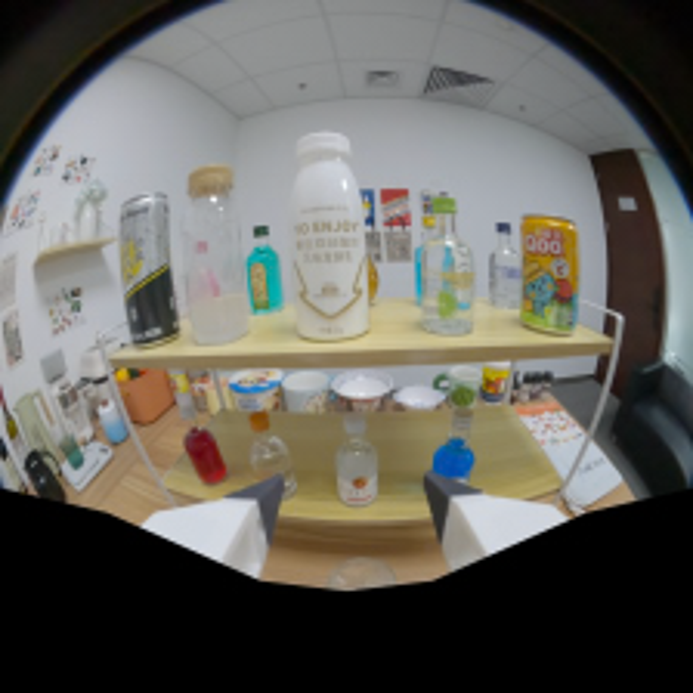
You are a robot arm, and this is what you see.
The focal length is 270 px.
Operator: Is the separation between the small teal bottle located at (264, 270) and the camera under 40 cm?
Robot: Yes
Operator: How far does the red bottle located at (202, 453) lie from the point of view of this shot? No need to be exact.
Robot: Approx. 24 cm
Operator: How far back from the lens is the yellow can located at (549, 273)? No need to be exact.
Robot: Approx. 15 cm
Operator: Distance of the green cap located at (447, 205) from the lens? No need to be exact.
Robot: Approx. 16 cm
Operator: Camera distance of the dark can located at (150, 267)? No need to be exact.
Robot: Approx. 18 cm
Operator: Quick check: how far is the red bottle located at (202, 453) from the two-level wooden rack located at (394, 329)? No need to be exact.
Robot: Approx. 23 cm
